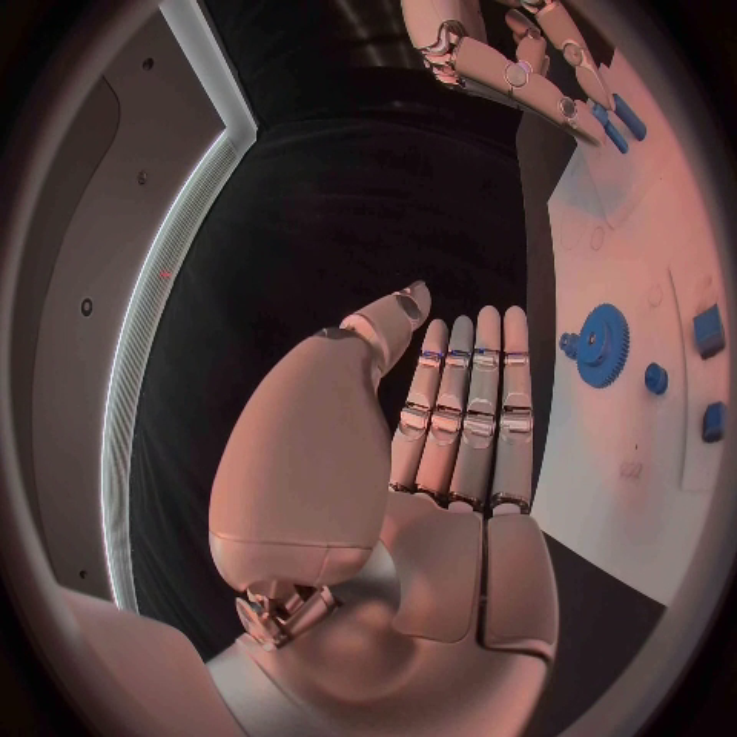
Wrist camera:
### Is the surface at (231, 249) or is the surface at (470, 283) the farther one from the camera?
the surface at (231, 249)

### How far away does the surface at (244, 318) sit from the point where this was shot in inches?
26.8 inches

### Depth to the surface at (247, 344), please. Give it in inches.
25.9 inches

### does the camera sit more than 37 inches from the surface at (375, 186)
no

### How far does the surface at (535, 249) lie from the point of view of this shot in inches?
10.5 inches

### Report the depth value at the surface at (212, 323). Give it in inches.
28.2 inches

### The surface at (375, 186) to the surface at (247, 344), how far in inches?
26.0 inches

